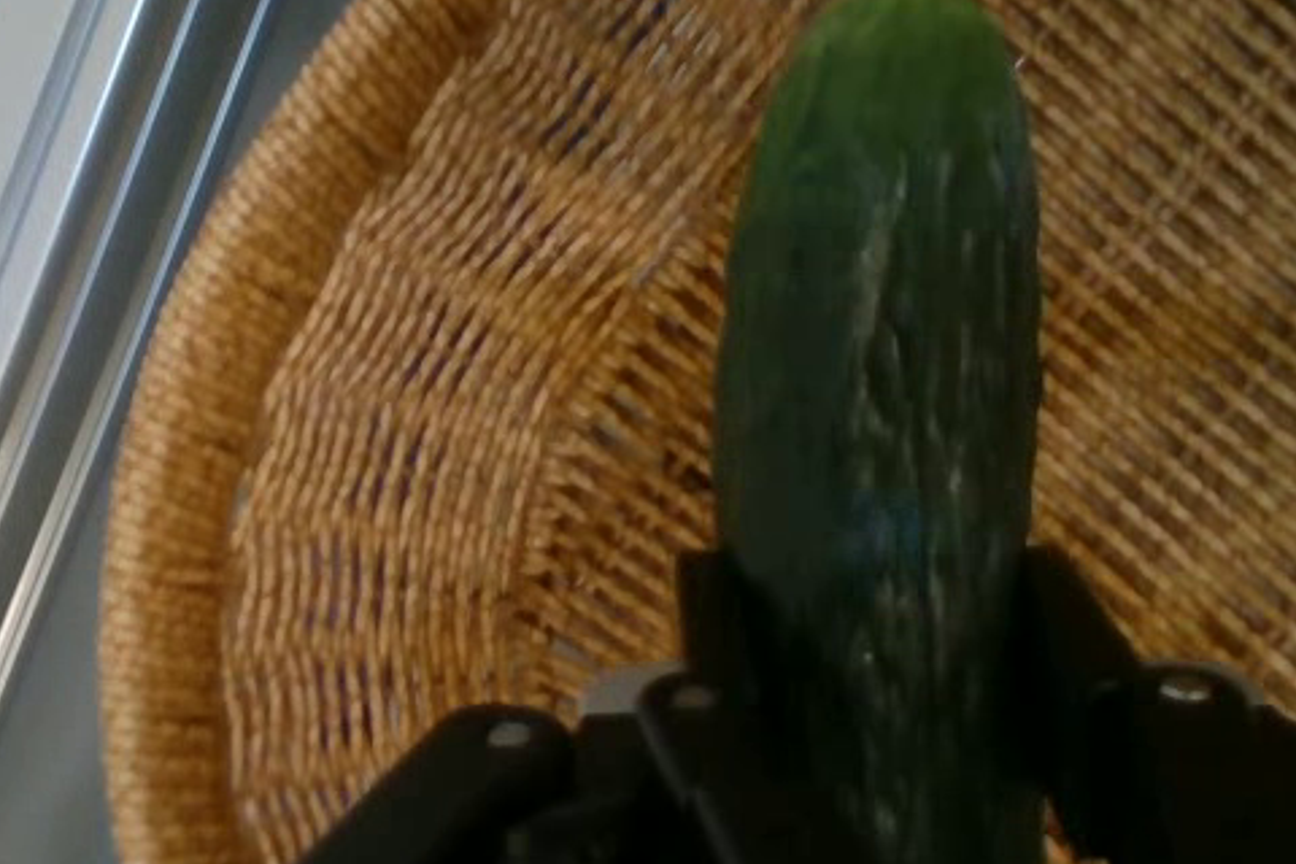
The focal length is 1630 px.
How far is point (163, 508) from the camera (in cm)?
26.4
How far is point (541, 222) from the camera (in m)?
0.28
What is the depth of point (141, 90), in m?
0.38
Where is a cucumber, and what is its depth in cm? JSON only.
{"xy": [886, 411], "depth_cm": 15.9}
